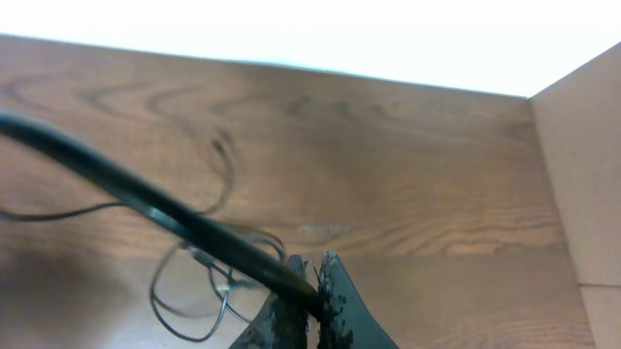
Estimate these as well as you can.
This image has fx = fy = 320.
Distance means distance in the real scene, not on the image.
The estimated distance from the spot at pixel [37, 189] to the spot at pixel [373, 102] is 571 millimetres.
Seen from the camera, of the spot at pixel [308, 188] and the spot at pixel [373, 102] the further one is the spot at pixel [373, 102].
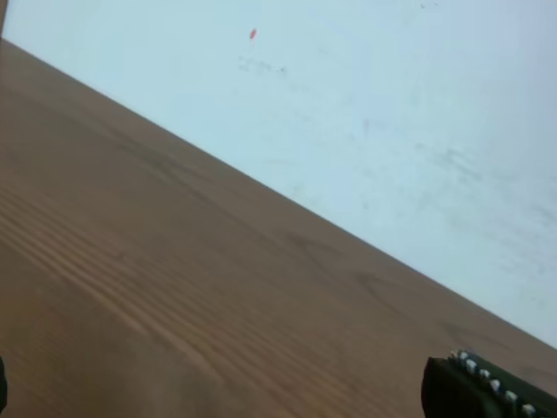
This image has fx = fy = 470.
The estimated distance from the spot at pixel [395, 166] to the spot at pixel [138, 284] is 367 millimetres.
Seen from the camera, of the spot at pixel [139, 56] and the spot at pixel [35, 334] the further one is the spot at pixel [139, 56].
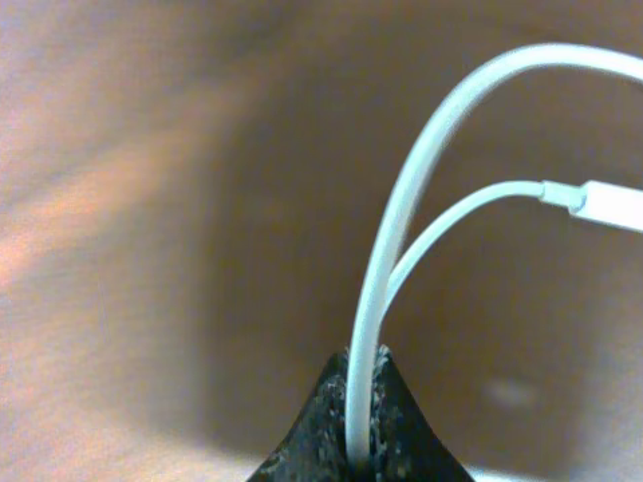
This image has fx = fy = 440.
The estimated distance from the spot at pixel [58, 42] to the spot at pixel [403, 288] is 115 millimetres.
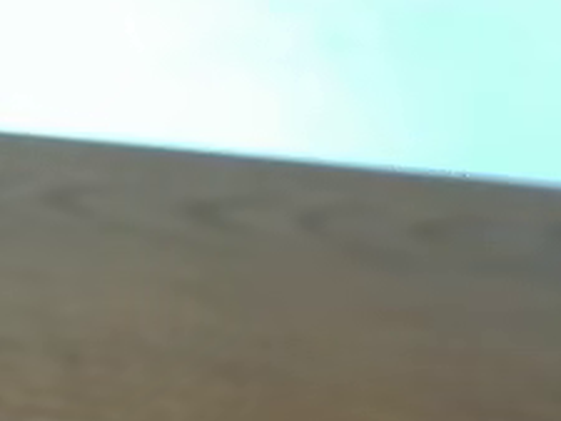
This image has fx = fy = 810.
The estimated distance from the spot at pixel [115, 270] to the spot at pixel [377, 46] is 314 millimetres.
